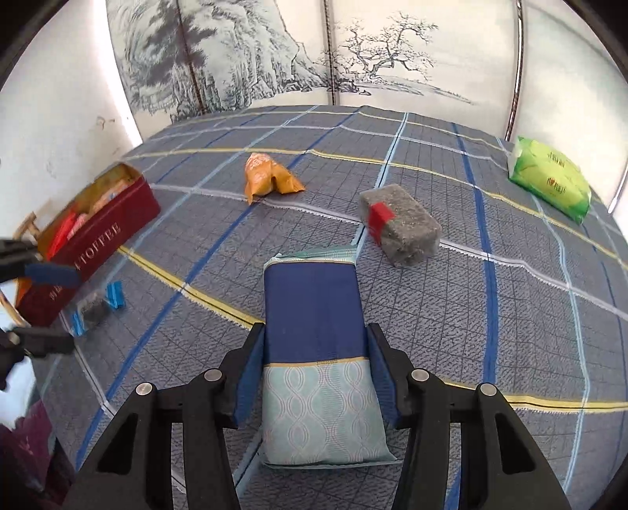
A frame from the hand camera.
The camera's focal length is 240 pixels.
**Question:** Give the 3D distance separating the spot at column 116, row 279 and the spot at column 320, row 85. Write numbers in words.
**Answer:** sixty-eight centimetres

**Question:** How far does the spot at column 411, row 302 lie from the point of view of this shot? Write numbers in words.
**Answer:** fourteen centimetres

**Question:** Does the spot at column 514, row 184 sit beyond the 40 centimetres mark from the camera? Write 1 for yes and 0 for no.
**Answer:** 0

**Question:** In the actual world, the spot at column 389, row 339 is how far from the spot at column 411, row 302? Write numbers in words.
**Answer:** three centimetres

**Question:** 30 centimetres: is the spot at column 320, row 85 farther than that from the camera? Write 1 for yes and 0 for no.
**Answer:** 1

